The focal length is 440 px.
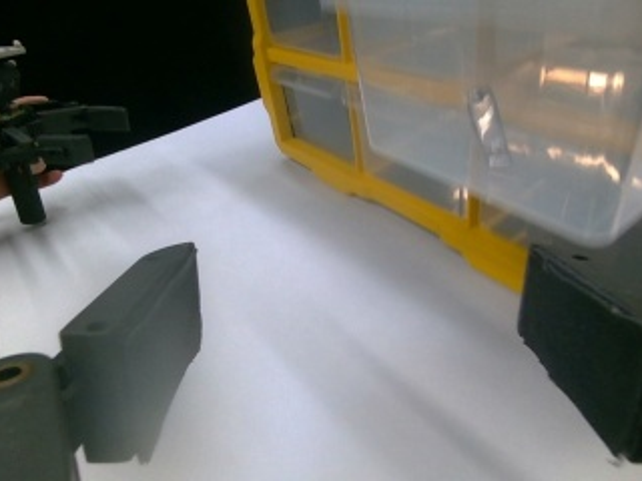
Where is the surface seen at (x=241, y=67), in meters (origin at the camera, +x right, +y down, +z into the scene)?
(-0.208, -0.456, 1.144)

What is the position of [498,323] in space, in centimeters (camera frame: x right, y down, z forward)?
(10.6, 5.0, 26.0)

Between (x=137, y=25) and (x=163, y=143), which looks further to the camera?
(x=137, y=25)

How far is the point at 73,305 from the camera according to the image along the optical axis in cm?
34.5

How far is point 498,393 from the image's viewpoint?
22.5 centimetres

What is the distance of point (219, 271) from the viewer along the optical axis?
34.7 cm

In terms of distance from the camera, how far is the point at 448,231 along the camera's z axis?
1.010 feet

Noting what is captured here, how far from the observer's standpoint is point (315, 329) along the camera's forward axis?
282 millimetres

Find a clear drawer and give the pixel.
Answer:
[540,109]

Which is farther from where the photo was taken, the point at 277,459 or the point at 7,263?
the point at 7,263

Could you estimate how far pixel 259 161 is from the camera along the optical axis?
492 millimetres

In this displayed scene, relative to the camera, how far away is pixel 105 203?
0.474 meters

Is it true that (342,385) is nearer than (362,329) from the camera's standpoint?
Yes

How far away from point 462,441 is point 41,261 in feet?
1.276

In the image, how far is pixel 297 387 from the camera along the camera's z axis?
0.820ft

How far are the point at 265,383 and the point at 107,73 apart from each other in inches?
38.35

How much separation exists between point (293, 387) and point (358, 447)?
51 mm

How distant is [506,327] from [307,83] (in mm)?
249
